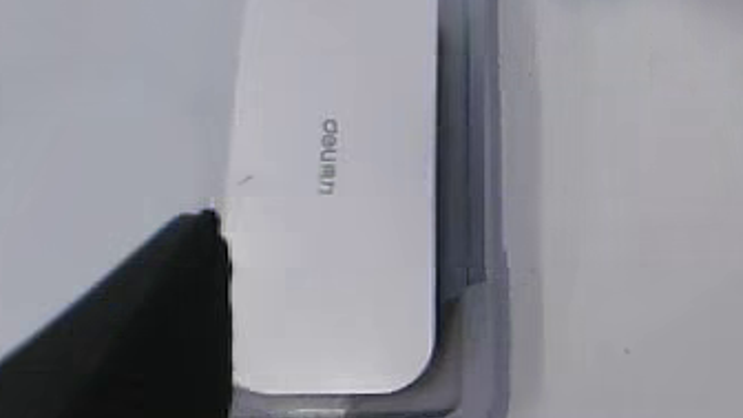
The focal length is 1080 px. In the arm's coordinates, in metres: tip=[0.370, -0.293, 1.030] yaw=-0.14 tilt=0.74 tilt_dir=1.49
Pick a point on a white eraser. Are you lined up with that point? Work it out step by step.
White eraser: pixel (328, 211)
Going straight down, the gripper lands at: (521, 357)
Gap right in the image ≈ -0.054 m
Gap up in the image ≈ 0.040 m
Image right, in the arm's axes = (cos(yaw), sin(yaw)) = (cos(-0.14), sin(-0.14)) = (0.990, -0.140)
Image up, in the arm's axes = (-sin(yaw), cos(yaw)) = (0.140, 0.990)
Move = gap right × image right + gap up × image up = -0.054 × (0.990, -0.140) + 0.040 × (0.140, 0.990) = (-0.048, 0.047) m
Goal = tip + move = (0.370, -0.293) + (-0.048, 0.047) = (0.322, -0.246) m
Distance to move = √((-0.048)² + 0.047²) = 0.067 m
Lined up (within 0.02 m)? 0.067 ≥ 0.02, so no
